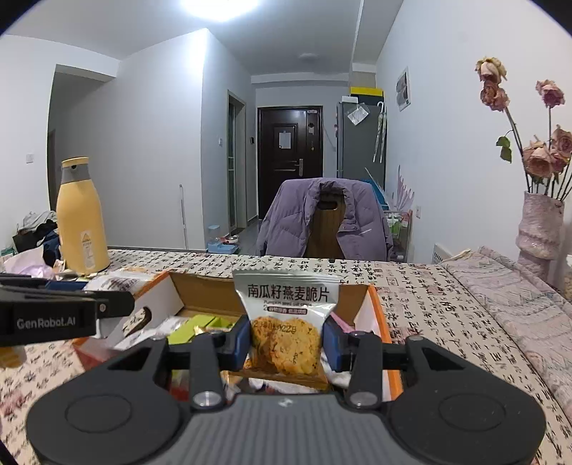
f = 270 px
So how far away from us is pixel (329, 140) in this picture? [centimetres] 430.6
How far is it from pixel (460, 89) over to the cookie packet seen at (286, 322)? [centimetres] 143.1
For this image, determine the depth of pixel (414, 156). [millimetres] 1748
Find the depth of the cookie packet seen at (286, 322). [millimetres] 135
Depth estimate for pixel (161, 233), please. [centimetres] 285.6
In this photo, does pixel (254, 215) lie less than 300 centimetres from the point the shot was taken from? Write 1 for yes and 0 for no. 0
